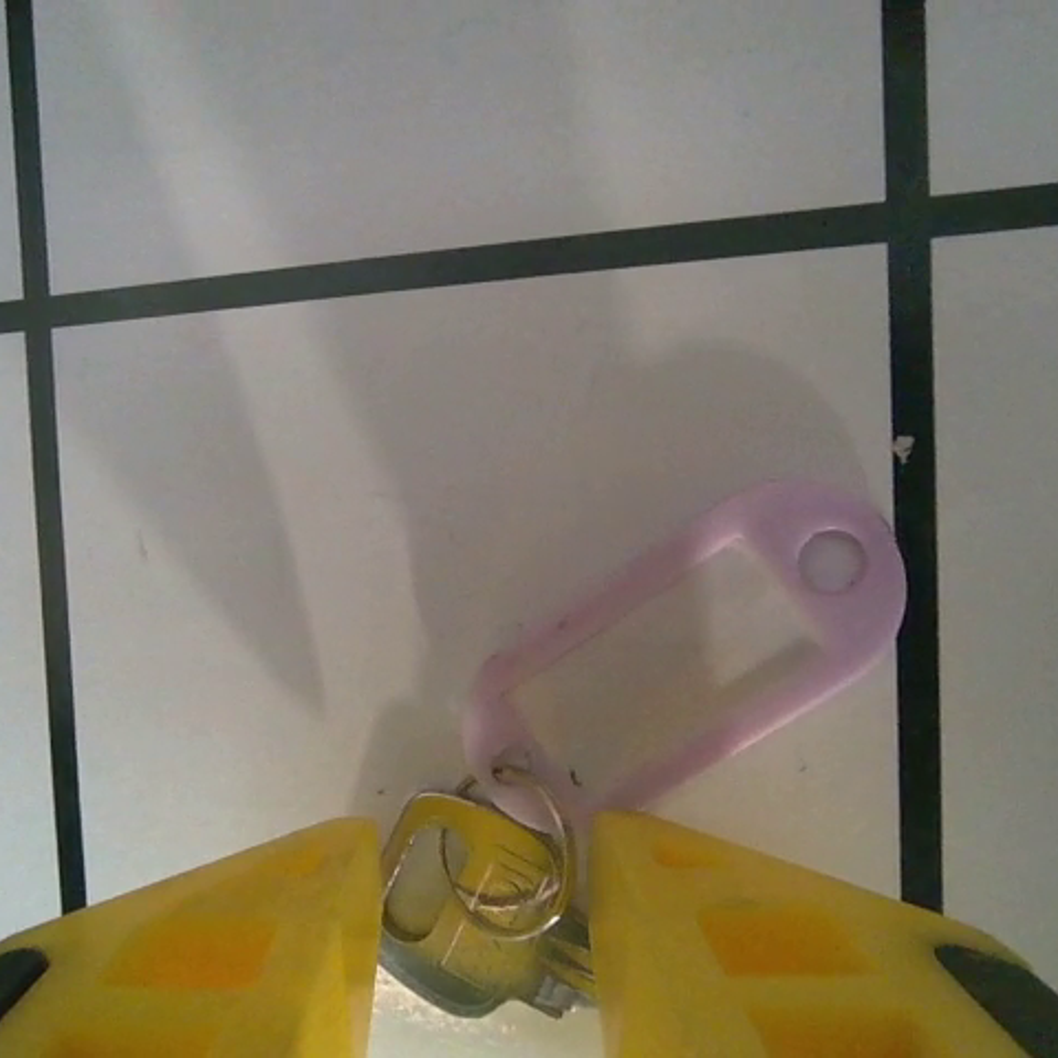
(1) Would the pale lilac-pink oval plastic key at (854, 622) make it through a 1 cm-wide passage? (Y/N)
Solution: N.
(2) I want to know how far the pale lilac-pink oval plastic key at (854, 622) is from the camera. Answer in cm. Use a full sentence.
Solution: The pale lilac-pink oval plastic key at (854, 622) is at a depth of 8.7 cm.
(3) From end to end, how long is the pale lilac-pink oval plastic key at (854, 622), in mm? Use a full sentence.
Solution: The longest side of the pale lilac-pink oval plastic key at (854, 622) is approximately 50 mm.
